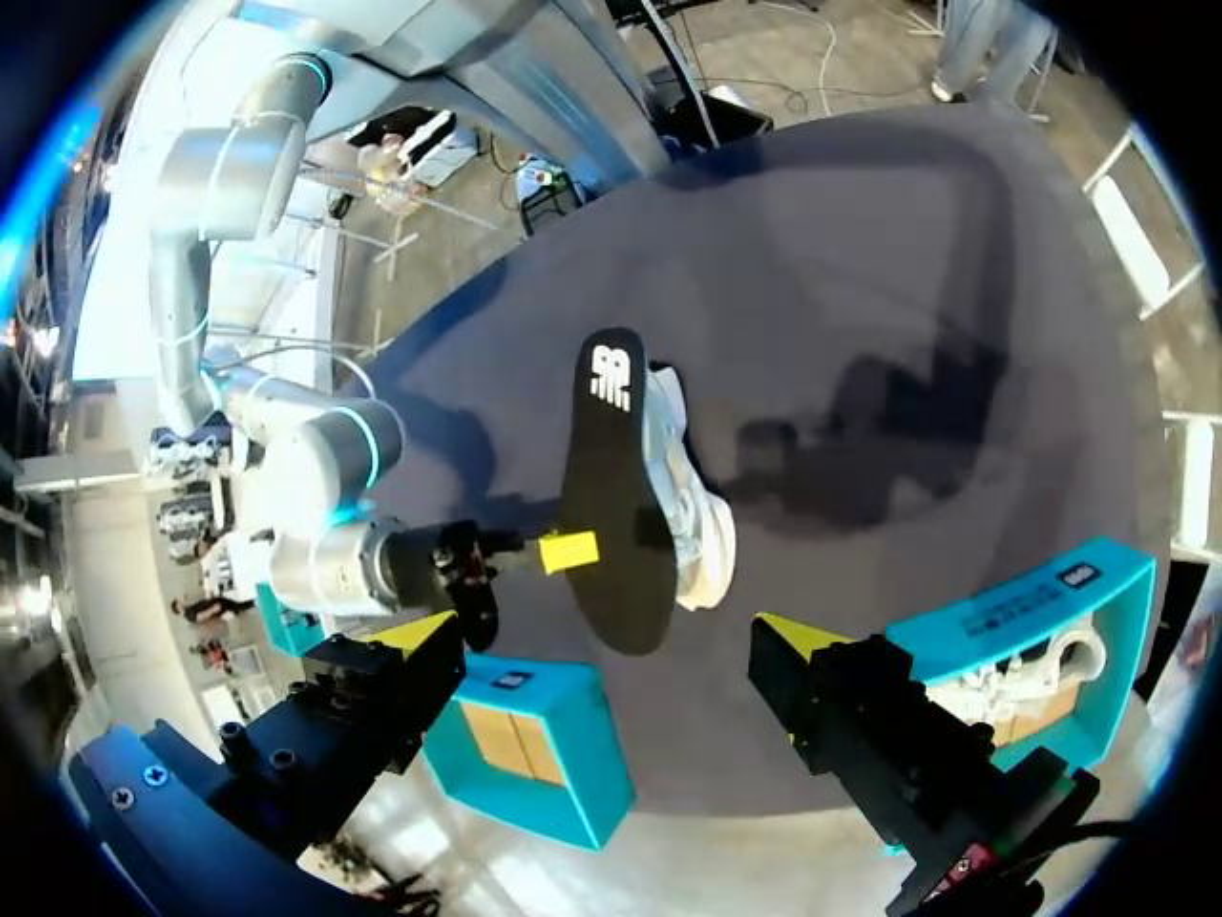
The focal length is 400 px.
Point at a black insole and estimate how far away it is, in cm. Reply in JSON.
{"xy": [625, 591], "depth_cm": 29.0}
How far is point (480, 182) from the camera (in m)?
1.617
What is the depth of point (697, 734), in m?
0.475
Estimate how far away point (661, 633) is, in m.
0.281
